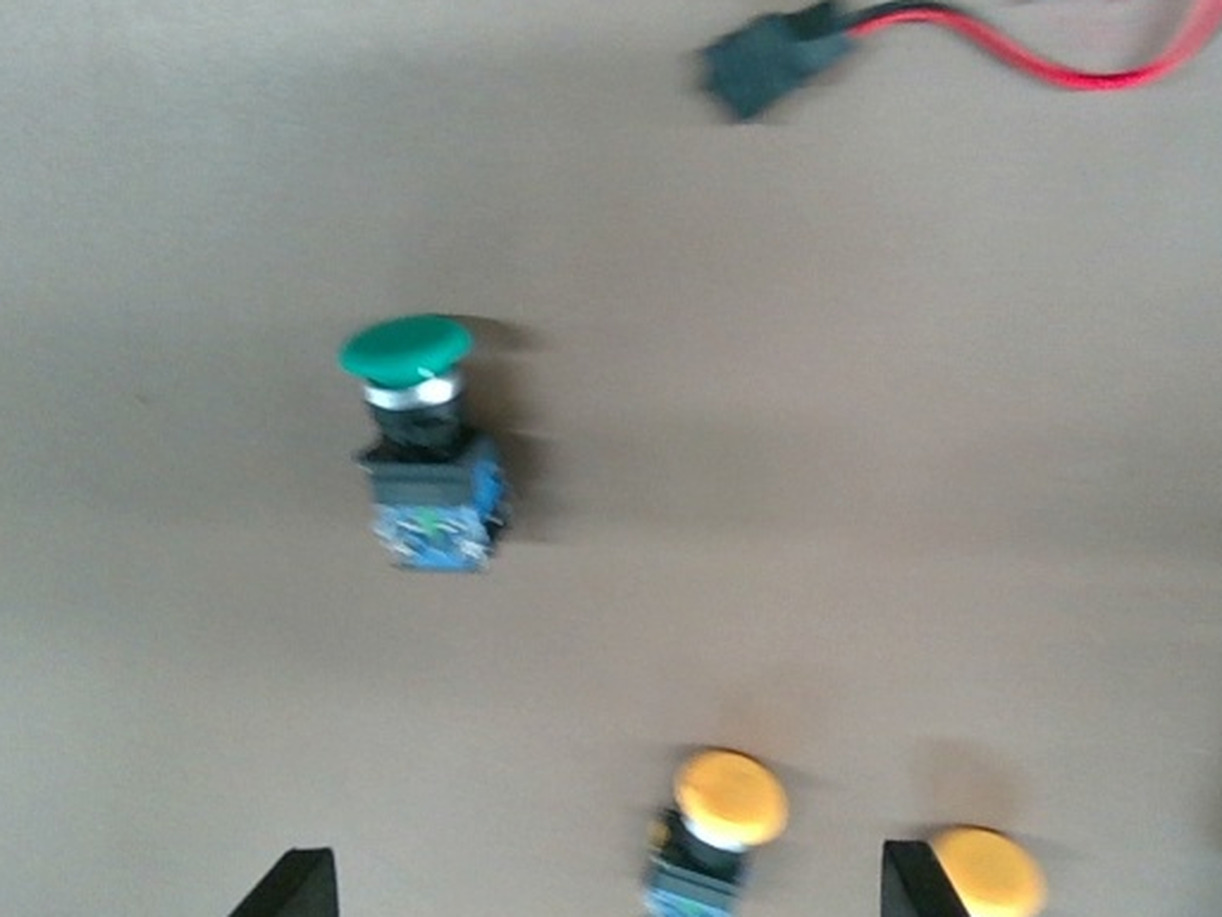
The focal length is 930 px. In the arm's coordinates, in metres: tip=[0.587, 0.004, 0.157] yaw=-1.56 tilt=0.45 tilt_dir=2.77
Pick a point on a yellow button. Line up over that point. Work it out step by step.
Yellow button: at (731, 803)
Going straight down, the gripper lands at: (725, 472)
Error right in the image ≈ 0.006 m
Error up in the image ≈ -0.122 m
Image right, in the arm's axes = (cos(yaw), sin(yaw)) = (cos(-1.56), sin(-1.56)) = (0.011, -1.000)
Image up, in the arm's axes = (-sin(yaw), cos(yaw)) = (1.000, 0.011)
Move = error right × image right + error up × image up = 0.006 × (0.011, -1.000) + (-0.122) × (1.000, 0.011) = (-0.122, -0.007) m
Target = tip + move = (0.587, 0.004) + (-0.122, -0.007) = (0.465, -0.003) m
Distance to move = √((-0.122)² + (-0.007)²) = 0.122 m
Lined up already (within 0.02 m)? 0.122 ≥ 0.02, so no
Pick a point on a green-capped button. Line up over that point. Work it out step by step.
Green-capped button: at (409, 349)
Going straight down, the gripper lands at: (725, 472)
Error right in the image ≈ -0.092 m
Error up in the image ≈ 0.047 m
Image right, in the arm's axes = (cos(yaw), sin(yaw)) = (cos(-1.56), sin(-1.56)) = (0.011, -1.000)
Image up, in the arm's axes = (-sin(yaw), cos(yaw)) = (1.000, 0.011)
Move = error right × image right + error up × image up = -0.092 × (0.011, -1.000) + 0.047 × (1.000, 0.011) = (0.046, 0.093) m
Target = tip + move = (0.587, 0.004) + (0.046, 0.093) = (0.633, 0.097) m
Distance to move = √(0.046² + 0.093²) = 0.104 m
Lined up already (within 0.02 m)? 0.104 ≥ 0.02, so no
